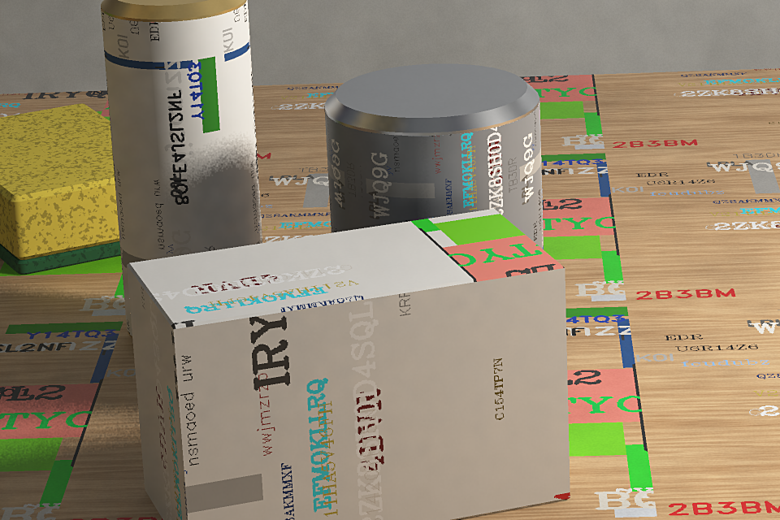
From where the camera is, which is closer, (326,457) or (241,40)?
(326,457)

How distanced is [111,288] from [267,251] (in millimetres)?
220

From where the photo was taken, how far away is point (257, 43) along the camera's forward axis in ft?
5.071

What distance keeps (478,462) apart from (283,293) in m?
0.085

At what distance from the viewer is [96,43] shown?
5.081 ft

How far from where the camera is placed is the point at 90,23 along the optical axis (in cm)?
154.5

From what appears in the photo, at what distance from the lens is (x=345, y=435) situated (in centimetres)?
84.0

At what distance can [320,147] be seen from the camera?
1243mm

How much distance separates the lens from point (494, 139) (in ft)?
2.968

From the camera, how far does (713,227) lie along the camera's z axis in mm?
1116

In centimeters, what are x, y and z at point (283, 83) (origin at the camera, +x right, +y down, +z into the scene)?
(-6.1, -10.1, 155.3)

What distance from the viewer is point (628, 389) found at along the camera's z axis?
0.958 m

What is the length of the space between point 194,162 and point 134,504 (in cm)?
14.7

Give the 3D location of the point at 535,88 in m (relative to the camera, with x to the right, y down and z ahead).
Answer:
(0.071, -0.084, 1.318)

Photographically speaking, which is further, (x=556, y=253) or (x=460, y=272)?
(x=556, y=253)

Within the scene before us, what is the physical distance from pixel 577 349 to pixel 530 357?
0.475ft

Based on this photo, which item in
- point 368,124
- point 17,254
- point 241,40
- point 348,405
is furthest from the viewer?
point 17,254
